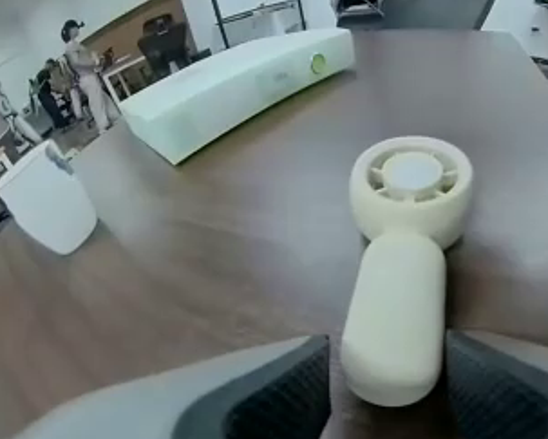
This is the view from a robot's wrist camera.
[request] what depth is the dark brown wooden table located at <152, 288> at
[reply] About 207 mm from the camera.
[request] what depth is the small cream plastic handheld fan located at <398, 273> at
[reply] About 101 mm from the camera.
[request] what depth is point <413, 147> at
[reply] About 140 mm from the camera.
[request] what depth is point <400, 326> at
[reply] About 88 mm from the camera.
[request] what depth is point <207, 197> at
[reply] About 262 mm from the camera.
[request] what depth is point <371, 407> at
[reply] About 104 mm from the camera.
